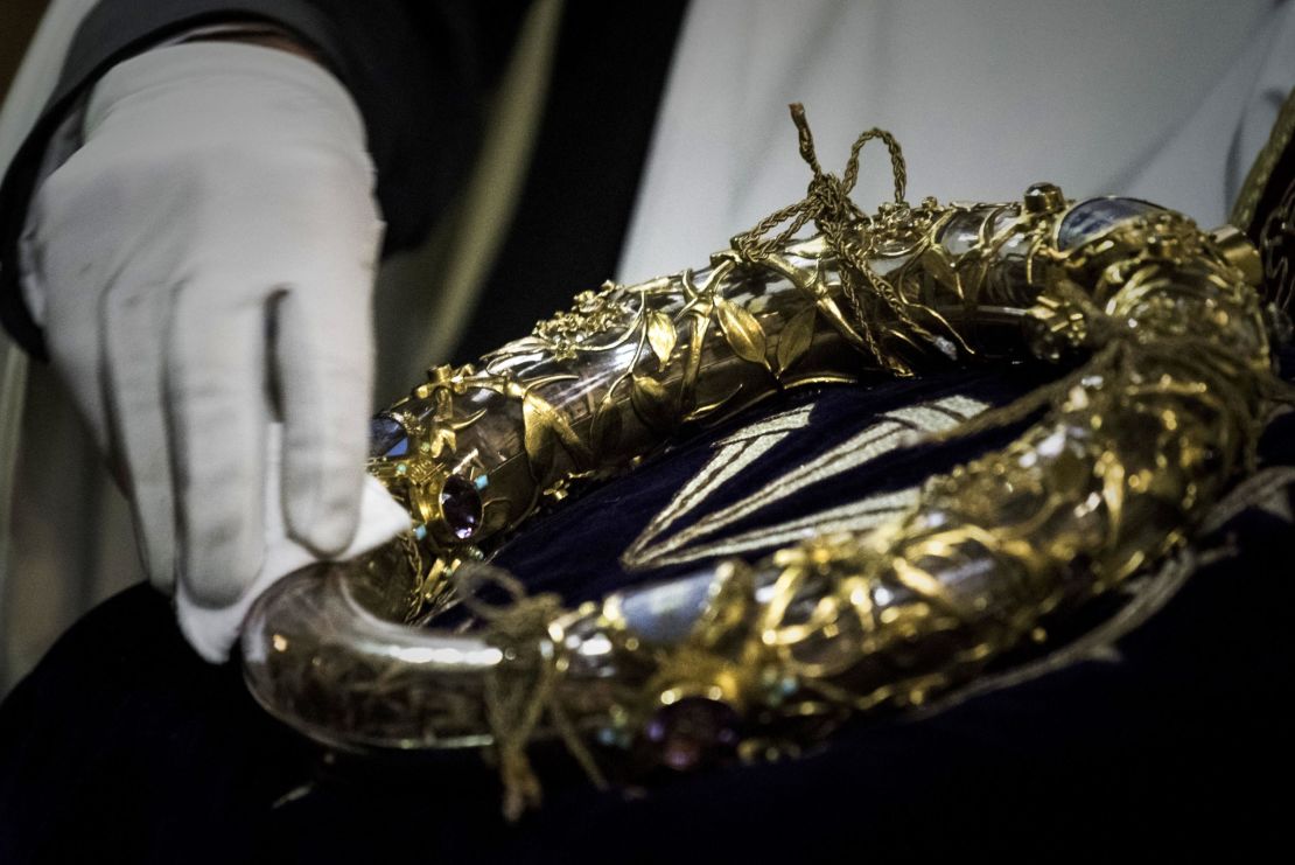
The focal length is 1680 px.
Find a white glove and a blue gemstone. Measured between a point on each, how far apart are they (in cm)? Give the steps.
White glove: pixel (215, 302), depth ≈ 45.2 cm
Blue gemstone: pixel (1098, 217), depth ≈ 44.8 cm
Difference across the image ≈ 23.8 cm
Depth difference = 45.2 − 44.8 = 0.4 cm
Distance = √(difference across the image² + depth difference²) = √(23.8² + 0.4²) = 23.8 cm
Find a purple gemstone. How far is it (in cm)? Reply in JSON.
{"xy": [692, 732], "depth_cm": 34.8}
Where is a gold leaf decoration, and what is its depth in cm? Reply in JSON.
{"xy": [538, 437], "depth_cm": 48.1}
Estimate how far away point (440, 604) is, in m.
0.47
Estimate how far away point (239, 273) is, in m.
0.46
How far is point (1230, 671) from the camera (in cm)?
34.2
